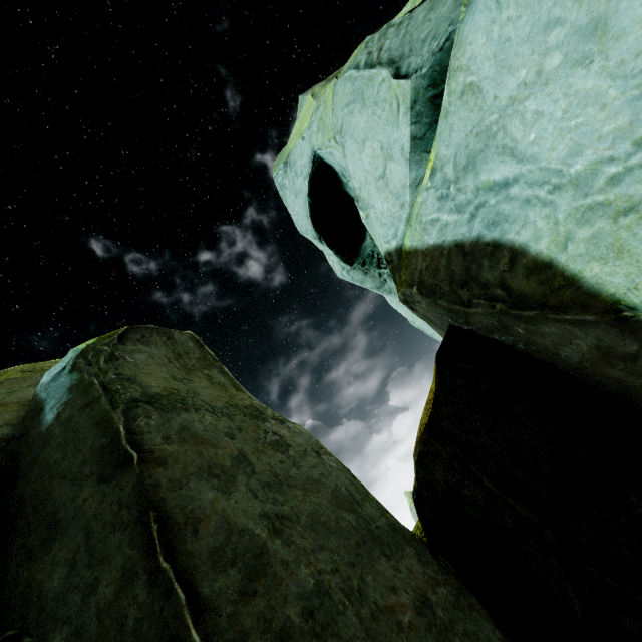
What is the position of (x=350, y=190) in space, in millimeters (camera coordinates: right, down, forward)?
(305, -1348, 3307)

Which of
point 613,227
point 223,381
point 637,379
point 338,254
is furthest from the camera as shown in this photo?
point 338,254

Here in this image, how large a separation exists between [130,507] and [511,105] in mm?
2067

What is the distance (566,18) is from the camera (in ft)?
3.07

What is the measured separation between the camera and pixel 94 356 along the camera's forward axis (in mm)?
2111

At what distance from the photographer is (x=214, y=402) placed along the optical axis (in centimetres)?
210

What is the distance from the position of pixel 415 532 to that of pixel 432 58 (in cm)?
337

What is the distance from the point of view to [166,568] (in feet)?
3.56

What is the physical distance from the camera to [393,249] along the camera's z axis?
202 centimetres

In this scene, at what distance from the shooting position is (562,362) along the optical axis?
1.42 metres

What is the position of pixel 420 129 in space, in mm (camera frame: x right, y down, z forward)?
(495, -947, 1591)

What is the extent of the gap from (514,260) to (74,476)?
6.98ft

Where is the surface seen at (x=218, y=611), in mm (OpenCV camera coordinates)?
(-333, 941, 1040)

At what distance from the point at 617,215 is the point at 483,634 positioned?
1717mm

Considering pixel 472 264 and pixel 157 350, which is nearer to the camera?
pixel 472 264

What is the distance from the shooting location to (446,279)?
1.64 m

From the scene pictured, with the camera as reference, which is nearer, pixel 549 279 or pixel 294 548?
pixel 549 279

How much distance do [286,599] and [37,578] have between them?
0.93 m

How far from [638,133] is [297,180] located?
297 cm

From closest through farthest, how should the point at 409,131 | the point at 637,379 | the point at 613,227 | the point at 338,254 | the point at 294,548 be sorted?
1. the point at 613,227
2. the point at 637,379
3. the point at 294,548
4. the point at 409,131
5. the point at 338,254

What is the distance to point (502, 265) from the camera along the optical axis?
4.63ft

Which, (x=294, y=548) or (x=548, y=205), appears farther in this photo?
(x=294, y=548)

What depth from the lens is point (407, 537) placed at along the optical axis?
171 cm
